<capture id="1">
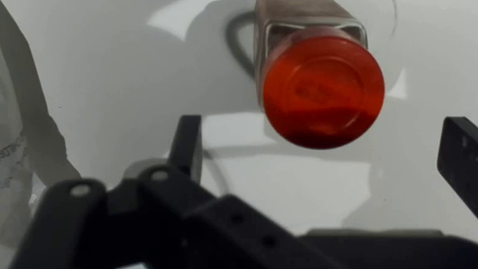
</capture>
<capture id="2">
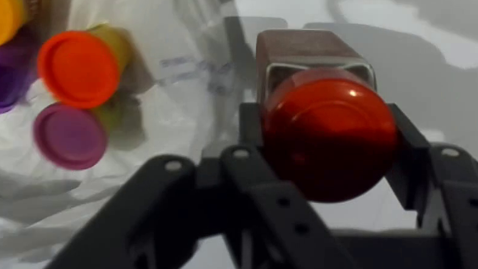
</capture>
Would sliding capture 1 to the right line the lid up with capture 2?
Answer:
no
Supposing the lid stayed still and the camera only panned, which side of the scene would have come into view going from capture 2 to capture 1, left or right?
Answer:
left
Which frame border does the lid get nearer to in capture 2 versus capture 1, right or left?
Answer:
left
